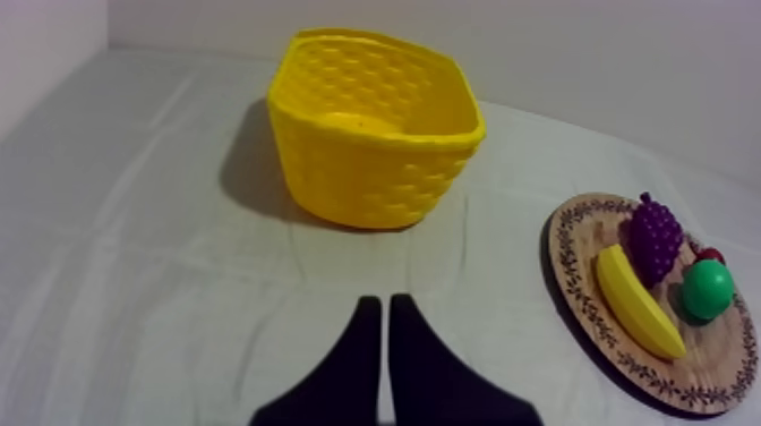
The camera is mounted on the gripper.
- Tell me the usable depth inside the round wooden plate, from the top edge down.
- 1.2 centimeters
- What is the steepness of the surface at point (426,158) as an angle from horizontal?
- 82°
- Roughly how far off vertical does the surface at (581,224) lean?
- 84°
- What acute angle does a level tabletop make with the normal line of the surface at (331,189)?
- 9°
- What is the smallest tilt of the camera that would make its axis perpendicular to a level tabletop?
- 49°
